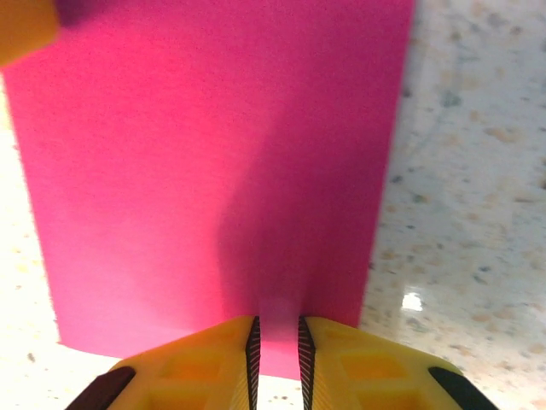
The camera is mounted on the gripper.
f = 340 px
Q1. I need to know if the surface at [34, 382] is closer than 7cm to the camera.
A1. No

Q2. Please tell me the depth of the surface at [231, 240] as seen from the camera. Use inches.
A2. 3.5in

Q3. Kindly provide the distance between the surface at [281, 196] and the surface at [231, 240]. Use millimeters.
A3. 19mm

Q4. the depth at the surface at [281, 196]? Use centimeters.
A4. 8.1cm

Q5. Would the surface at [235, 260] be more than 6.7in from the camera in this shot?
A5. No

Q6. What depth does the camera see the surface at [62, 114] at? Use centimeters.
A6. 8.4cm

